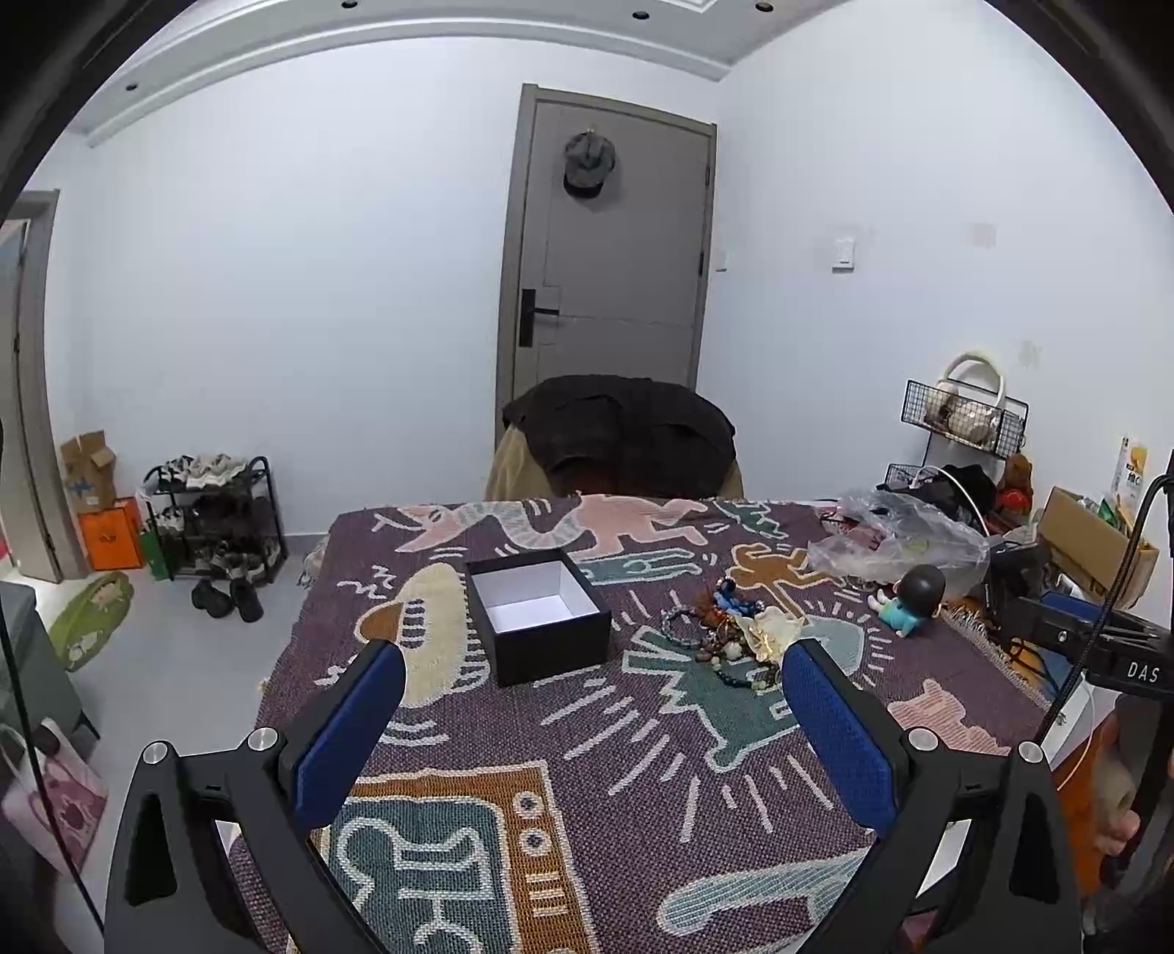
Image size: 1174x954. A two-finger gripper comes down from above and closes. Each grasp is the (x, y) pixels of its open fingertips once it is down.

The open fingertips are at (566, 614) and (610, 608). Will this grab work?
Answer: Yes

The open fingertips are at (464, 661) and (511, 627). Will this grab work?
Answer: Yes

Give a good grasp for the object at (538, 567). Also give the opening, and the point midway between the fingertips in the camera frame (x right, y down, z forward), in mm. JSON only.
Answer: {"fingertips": [[457, 627], [503, 619]], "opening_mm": 43, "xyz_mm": [-100, 102, 391]}

